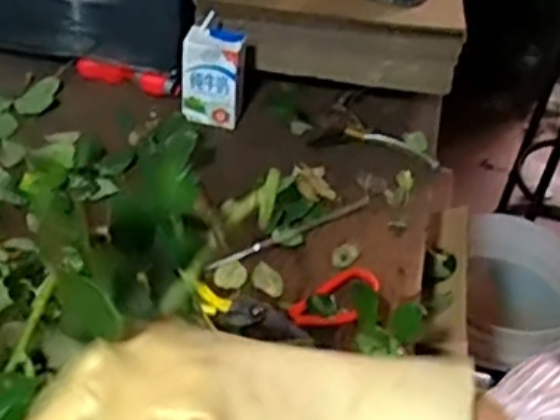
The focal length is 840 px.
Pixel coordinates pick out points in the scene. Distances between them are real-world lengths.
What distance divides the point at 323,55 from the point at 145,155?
250mm

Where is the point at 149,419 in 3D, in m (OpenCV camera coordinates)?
(-0.048, 0.077, 0.309)

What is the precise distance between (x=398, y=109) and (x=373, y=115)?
0.033 metres

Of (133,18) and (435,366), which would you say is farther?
(133,18)

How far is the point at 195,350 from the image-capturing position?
34.2 cm

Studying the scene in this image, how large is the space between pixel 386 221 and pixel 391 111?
0.190m

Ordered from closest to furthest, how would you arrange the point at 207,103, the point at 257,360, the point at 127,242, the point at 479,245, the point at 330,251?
1. the point at 257,360
2. the point at 127,242
3. the point at 330,251
4. the point at 207,103
5. the point at 479,245

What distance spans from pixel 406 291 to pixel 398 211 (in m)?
0.122

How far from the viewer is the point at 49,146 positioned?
949 millimetres

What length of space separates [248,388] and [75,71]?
0.802 metres

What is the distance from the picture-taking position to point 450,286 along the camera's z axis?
935mm

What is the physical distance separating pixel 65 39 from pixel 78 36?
0.80 inches

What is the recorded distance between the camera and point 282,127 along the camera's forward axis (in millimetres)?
1022

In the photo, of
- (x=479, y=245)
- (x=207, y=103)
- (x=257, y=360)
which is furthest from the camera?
(x=479, y=245)

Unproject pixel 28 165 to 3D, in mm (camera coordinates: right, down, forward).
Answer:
(-276, -48, 927)

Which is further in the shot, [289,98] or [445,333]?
[289,98]

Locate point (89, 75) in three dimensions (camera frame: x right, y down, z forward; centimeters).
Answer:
(-23.7, -16.7, 104.9)

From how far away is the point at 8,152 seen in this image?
0.944m

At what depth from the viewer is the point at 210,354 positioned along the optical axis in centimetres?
34.0

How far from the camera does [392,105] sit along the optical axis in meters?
1.041

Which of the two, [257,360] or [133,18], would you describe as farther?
[133,18]

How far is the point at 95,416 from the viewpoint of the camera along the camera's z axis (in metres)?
0.310

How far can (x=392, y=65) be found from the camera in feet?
3.282
